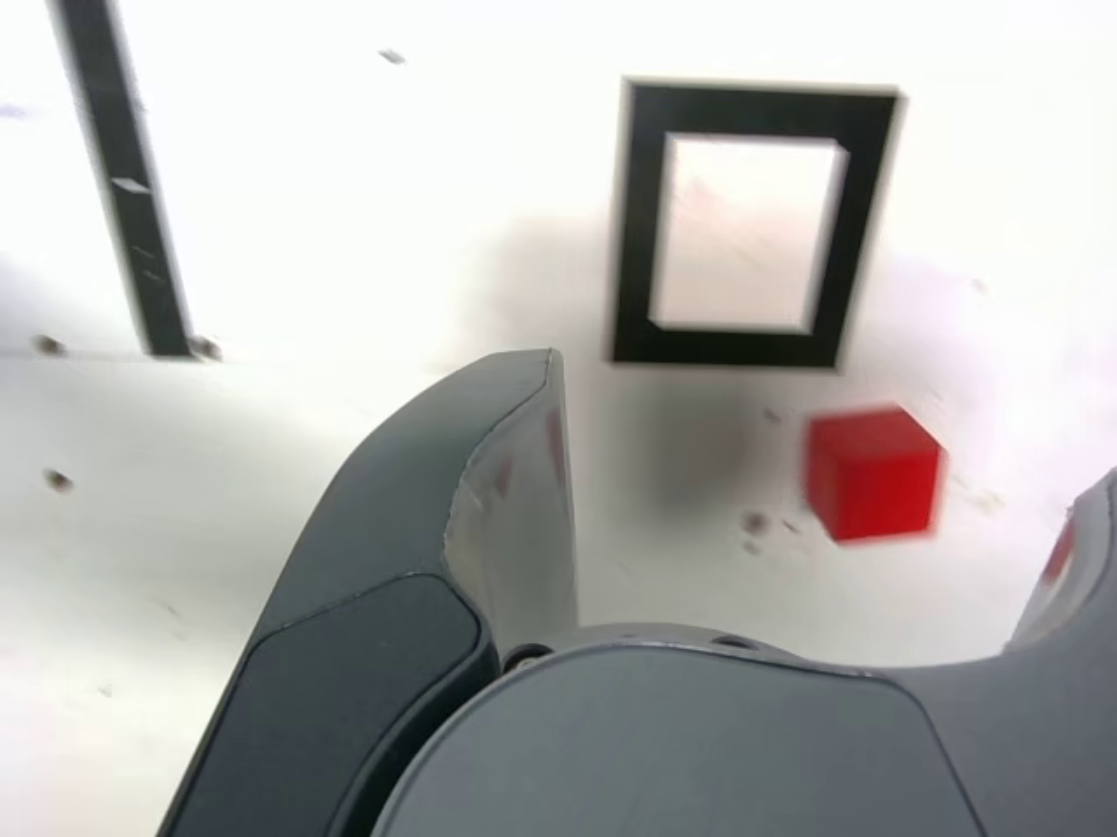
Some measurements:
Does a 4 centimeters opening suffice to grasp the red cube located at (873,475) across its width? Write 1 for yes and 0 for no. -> 0
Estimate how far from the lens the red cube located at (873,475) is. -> 25.7 centimeters
